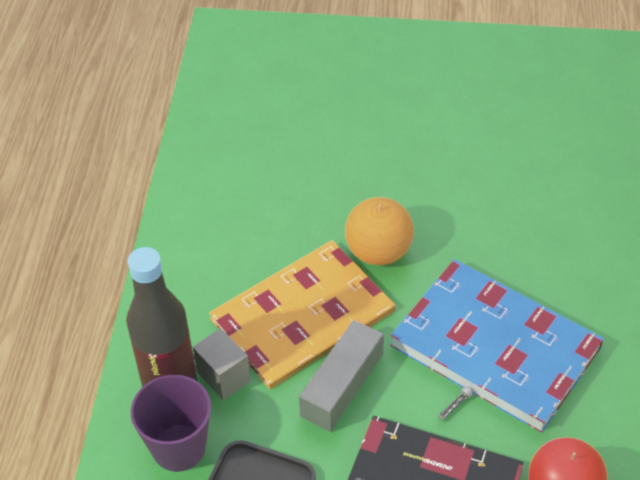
> From the viewpoint of this shot, is the surface at (246, 59) under 9 ft away? (Y/N)
Y
> Which is at a greater distance from the camera, the surface at (258, 139) or the bolt at (456, 403)?
the surface at (258, 139)
> From this vantage point, how far off is the book at (497, 344) in feet?
4.4 ft
